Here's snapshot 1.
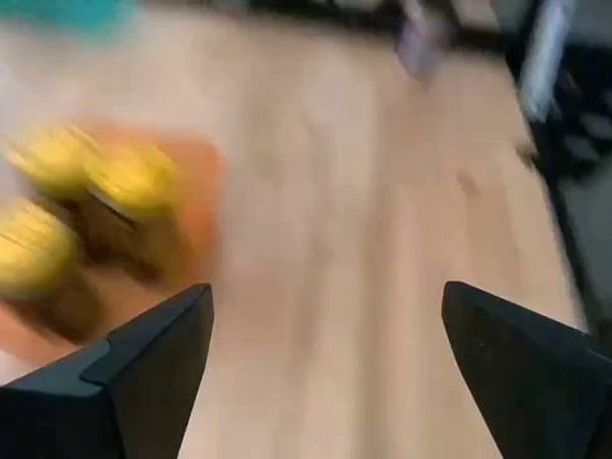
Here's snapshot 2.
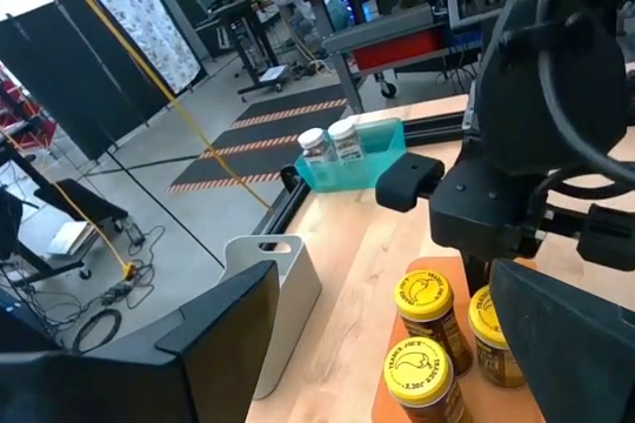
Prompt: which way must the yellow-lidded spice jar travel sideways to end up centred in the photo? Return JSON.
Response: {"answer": "left"}

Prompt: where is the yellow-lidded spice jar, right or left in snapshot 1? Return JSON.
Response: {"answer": "left"}

